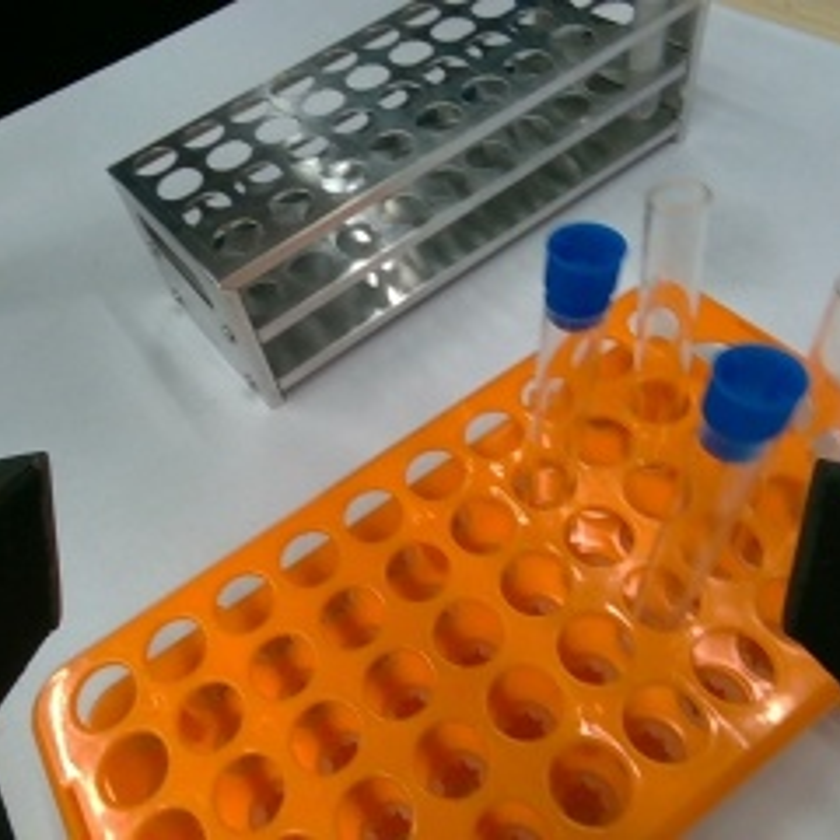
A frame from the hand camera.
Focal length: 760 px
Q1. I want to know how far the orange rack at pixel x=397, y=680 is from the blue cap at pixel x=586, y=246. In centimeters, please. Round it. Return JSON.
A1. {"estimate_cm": 12}

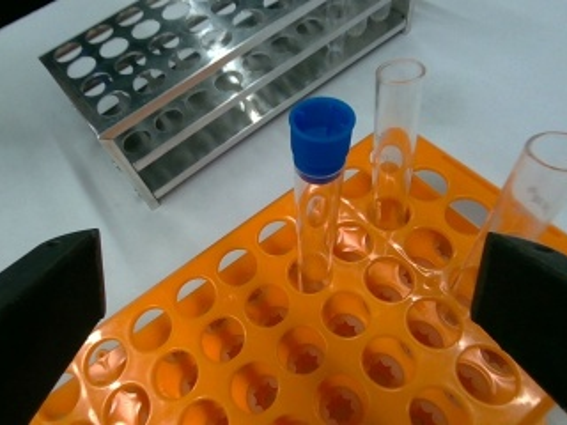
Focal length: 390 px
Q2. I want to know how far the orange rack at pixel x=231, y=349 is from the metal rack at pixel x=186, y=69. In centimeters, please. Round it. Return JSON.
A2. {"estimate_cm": 15}

